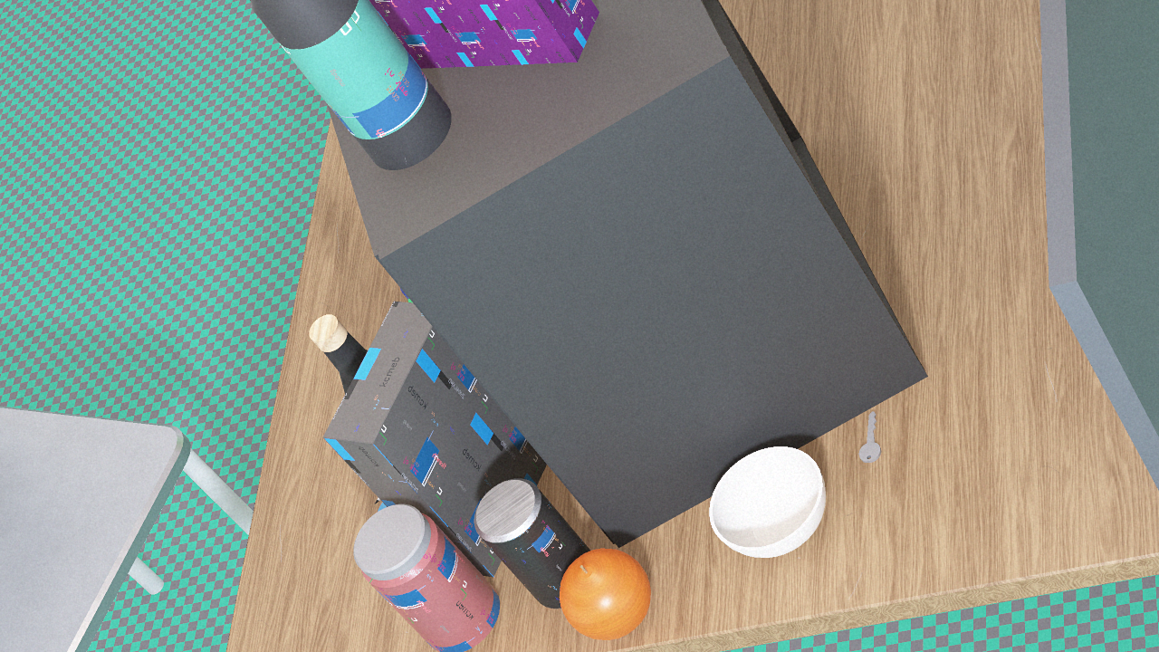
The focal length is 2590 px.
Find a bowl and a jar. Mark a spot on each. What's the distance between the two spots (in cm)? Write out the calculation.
Bowl: at (769, 503), depth ≈ 228.0 cm
Jar: at (426, 579), depth ≈ 226.2 cm
Offset in the image plane ≈ 30.8 cm
Depth offset = 228.0 - 226.2 = 1.8 cm
Distance = √(offset in the image plane² + depth offset²) = √(30.8² + 1.8²) = 30.9 cm
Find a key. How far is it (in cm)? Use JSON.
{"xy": [870, 445], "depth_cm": 226.9}
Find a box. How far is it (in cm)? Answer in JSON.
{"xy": [428, 432], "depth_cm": 228.9}
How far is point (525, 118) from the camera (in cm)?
205.9
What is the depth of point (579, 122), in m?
2.026
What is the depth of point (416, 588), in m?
2.263
